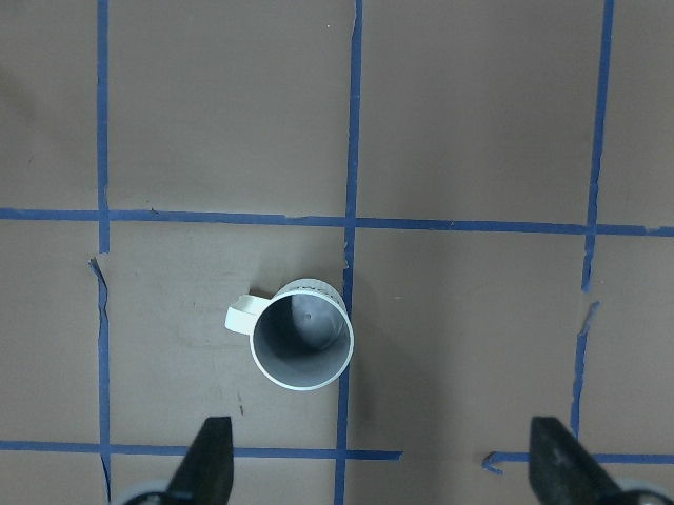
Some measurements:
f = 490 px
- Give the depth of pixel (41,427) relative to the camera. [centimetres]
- approx. 49.2 cm
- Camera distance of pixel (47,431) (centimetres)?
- approx. 49.2 cm
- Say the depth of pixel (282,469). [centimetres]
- approx. 50.1 cm
